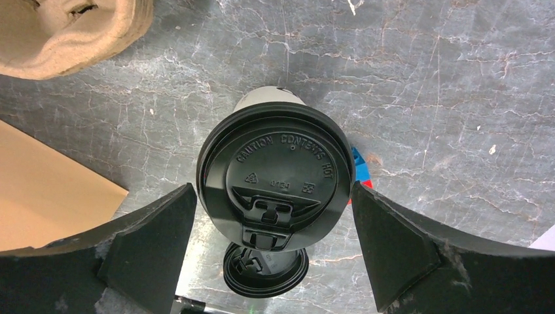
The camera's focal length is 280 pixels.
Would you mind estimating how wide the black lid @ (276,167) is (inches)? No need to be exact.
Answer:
3 inches.
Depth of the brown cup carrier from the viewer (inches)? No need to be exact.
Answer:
6 inches.
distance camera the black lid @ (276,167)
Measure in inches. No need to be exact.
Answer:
6 inches.
